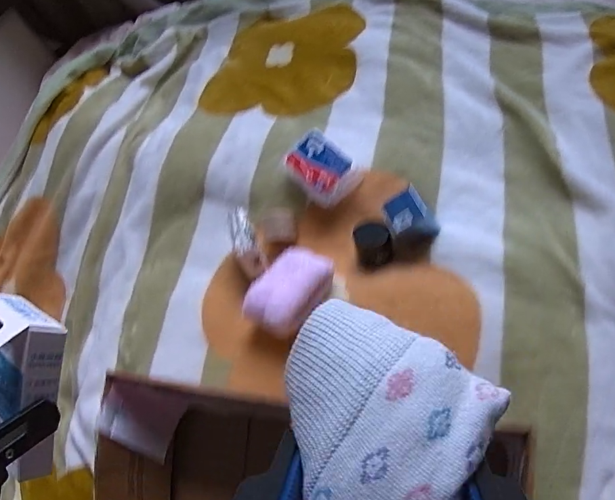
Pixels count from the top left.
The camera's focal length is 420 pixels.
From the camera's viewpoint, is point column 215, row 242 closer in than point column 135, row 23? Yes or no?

yes

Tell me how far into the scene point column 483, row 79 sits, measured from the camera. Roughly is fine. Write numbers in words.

forty-five centimetres

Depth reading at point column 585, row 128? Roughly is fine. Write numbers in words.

thirty-seven centimetres

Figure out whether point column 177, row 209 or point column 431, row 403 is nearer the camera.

point column 431, row 403

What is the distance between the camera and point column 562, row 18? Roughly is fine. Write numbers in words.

forty-five centimetres

